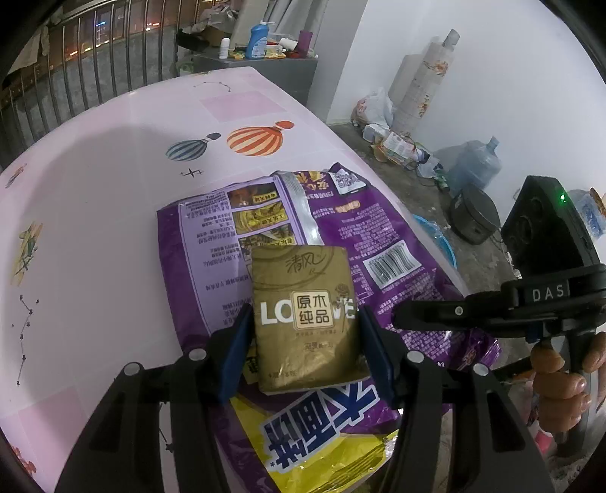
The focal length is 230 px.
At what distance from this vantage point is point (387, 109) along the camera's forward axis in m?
1.225

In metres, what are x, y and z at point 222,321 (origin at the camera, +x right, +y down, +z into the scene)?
(-0.041, 0.033, 0.112)

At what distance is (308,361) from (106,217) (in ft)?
0.589

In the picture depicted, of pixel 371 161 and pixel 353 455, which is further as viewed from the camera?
pixel 371 161

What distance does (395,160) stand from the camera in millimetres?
1132

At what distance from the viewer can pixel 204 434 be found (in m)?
0.042

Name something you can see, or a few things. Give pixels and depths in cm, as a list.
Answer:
- purple snack bag [340, 235]: 14.9 cm
- gold tissue pack [306, 319]: 9.6 cm

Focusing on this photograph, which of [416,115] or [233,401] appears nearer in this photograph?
[233,401]

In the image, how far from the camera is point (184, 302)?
11.2 centimetres

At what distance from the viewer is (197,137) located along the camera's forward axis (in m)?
0.205

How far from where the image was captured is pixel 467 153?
1.015 metres

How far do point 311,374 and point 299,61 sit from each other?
1.249 meters

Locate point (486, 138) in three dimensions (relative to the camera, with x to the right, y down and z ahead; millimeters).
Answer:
(1116, -716, 963)

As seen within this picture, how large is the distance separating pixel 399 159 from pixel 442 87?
63.9cm

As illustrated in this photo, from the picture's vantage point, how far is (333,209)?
6.07 inches

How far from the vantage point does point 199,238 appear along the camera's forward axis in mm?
125

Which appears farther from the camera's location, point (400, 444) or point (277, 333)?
point (277, 333)

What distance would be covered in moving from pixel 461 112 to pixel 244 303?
1616mm
